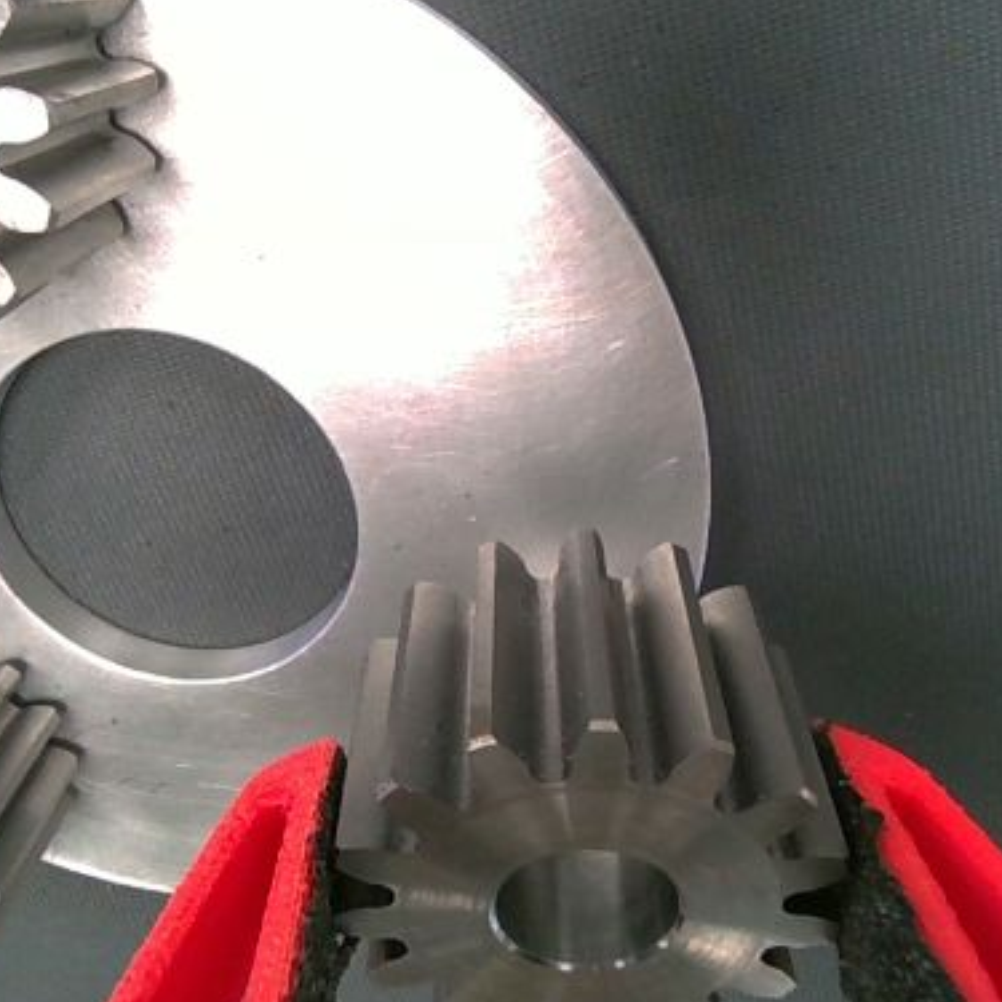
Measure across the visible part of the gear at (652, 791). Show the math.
True span ≈ 3.7 cm
Endpoints: (350, 781), (825, 797)
Span in pixels = √((825 − 350)² + (797 − 781)²) = 475 px
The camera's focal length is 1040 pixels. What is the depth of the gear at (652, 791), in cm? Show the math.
Distance from the camera = focal length × true span / span in pixels = 1040 × 3.7 / 475 = 8.1 cm
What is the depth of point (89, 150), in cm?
9.6
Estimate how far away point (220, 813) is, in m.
0.150
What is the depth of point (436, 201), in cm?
10.8
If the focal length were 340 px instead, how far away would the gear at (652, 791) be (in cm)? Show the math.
Distance from the camera = focal length × true span / span in pixels = 340 × 3.7 / 475 = 2.6 cm
